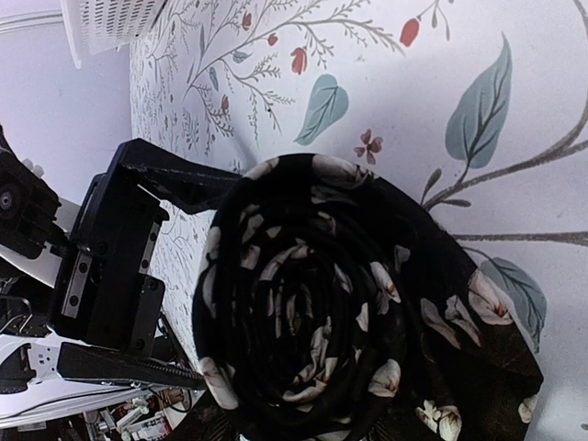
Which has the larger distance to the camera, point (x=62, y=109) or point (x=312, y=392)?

point (x=62, y=109)

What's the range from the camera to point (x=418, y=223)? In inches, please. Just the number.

3.0

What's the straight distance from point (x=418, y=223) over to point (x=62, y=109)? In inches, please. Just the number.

31.7

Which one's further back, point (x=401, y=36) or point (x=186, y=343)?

point (x=186, y=343)

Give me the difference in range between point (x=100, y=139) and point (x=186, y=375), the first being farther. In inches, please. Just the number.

20.5

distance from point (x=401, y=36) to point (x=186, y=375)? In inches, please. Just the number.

5.8

